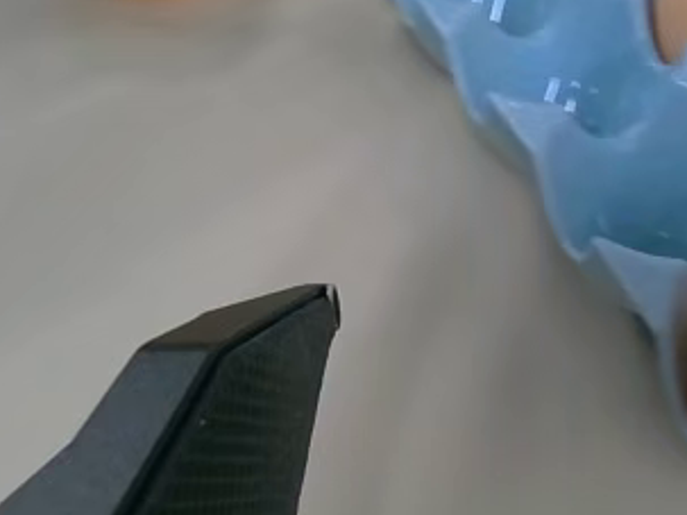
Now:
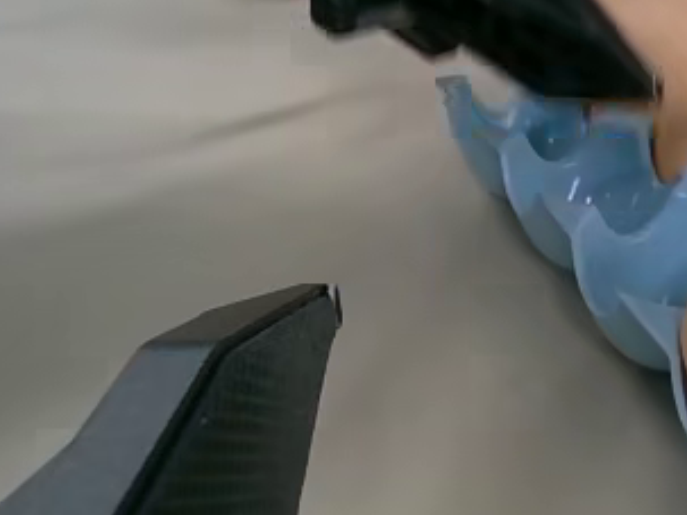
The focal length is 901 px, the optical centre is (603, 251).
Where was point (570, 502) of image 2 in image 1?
[472, 328]
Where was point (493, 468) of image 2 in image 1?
[390, 297]
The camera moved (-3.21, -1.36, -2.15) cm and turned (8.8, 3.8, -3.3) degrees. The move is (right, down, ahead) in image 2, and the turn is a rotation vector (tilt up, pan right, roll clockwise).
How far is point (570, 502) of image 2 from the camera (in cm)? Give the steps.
Same point in image 1: (472, 328)
Lens distortion: small
Without the rotation = (472, 328) rotated by (-8.8, -3.8, 3.3) degrees = (398, 462)
Parallax in x = 398 − 570 = -172 px
Pixels from centre = 398 − 603 = -205 px
Depth = (focal length × move right − pixels from centre × move ahead) / parallax = (901 × (-3.21) − (-205) × (-2.15)) / (-172) = (-2892.21 − 440.75) / (-172) = -3332.96 / (-172) = 19.4 cm
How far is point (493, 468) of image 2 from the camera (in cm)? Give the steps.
Same point in image 1: (390, 297)
Lens distortion: small
Without the rotation = (390, 297) rotated by (-8.8, -3.8, 3.3) degrees = (314, 425)
Parallax in x = 314 − 493 = -179 px
Pixels from centre = 314 − 603 = -289 px
Depth = (focal length × move right − pixels from centre × move ahead) / parallax = (901 × (-3.21) − (-289) × (-2.15)) / (-179) = (-2892.21 − 621.35) / (-179) = -3513.56 / (-179) = 19.6 cm
